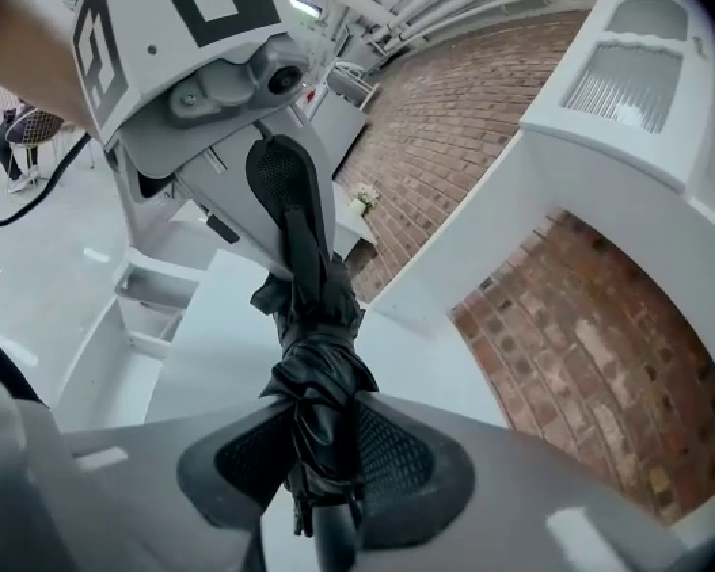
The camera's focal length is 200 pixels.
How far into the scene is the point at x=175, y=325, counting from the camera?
~0.680m.
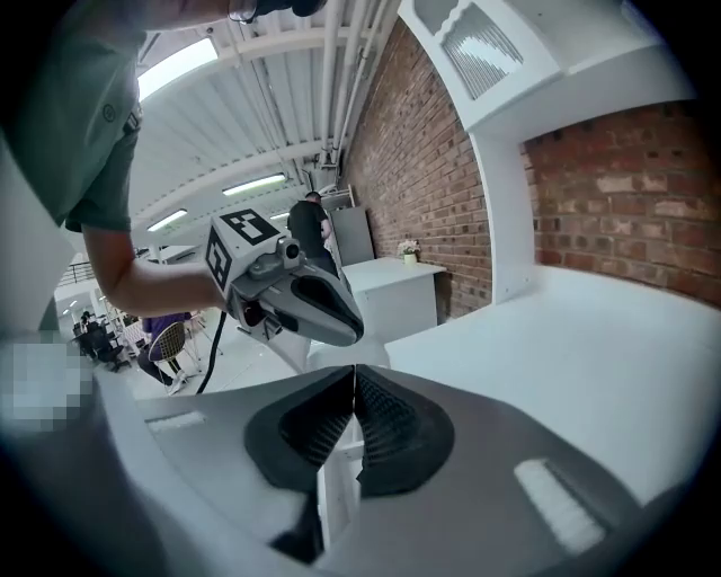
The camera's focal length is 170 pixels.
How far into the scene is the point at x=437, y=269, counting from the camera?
~1.039m.
